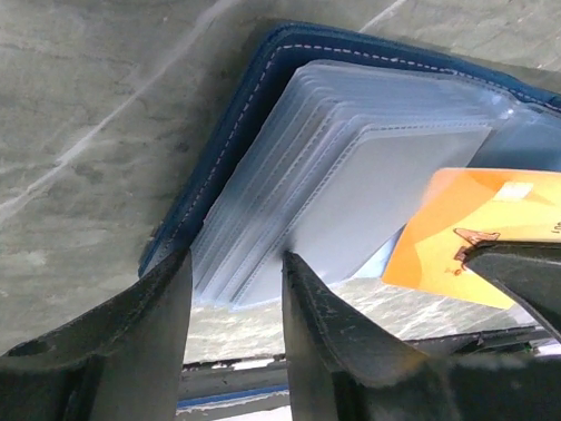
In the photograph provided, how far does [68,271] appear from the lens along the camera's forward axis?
152 millimetres

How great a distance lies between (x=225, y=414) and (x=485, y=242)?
11.35 inches

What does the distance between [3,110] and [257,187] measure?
2.36 inches

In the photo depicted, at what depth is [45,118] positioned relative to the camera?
0.330 feet

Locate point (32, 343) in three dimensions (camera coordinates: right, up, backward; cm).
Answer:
(-4.1, -2.2, -7.7)

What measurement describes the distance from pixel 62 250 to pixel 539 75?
15.5 cm

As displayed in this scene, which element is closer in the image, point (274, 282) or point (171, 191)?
point (171, 191)

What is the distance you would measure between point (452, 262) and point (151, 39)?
0.459ft

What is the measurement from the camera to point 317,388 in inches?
2.57

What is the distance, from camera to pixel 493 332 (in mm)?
501

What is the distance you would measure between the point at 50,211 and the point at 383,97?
9.1 cm

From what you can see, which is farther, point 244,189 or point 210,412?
point 210,412

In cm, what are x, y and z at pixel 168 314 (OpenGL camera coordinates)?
(-2.5, -2.3, -10.4)

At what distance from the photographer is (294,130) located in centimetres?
11.1

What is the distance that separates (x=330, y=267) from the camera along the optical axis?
0.171m

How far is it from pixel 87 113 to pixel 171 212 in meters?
0.046

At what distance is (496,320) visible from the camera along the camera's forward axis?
0.452 metres

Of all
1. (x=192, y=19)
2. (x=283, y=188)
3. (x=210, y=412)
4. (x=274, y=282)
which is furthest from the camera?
(x=210, y=412)

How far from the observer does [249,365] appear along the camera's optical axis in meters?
0.312

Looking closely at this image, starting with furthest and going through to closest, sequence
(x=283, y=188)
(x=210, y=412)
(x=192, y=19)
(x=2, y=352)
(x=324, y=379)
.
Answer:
(x=210, y=412) > (x=2, y=352) > (x=283, y=188) > (x=192, y=19) > (x=324, y=379)

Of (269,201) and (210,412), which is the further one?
(210,412)

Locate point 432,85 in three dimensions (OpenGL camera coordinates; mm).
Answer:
(39, 33, -126)

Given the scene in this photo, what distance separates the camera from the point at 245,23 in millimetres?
98
